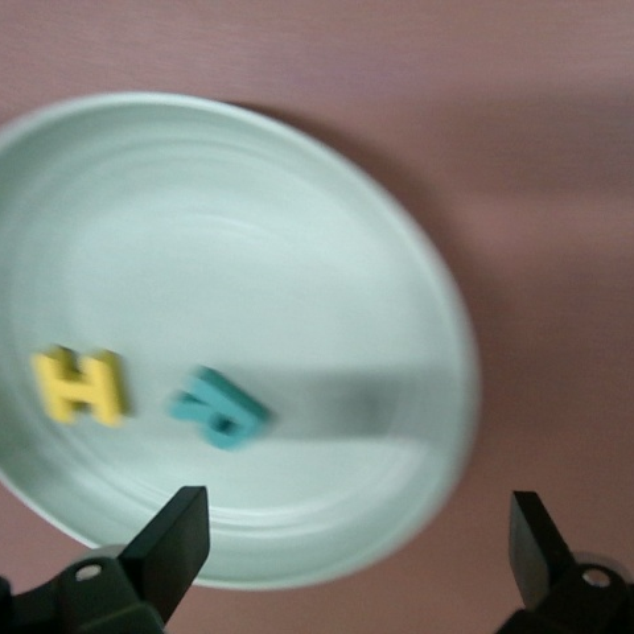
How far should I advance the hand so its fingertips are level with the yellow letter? 4.5 centimeters
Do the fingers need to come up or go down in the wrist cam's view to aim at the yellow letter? up
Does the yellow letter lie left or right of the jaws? left
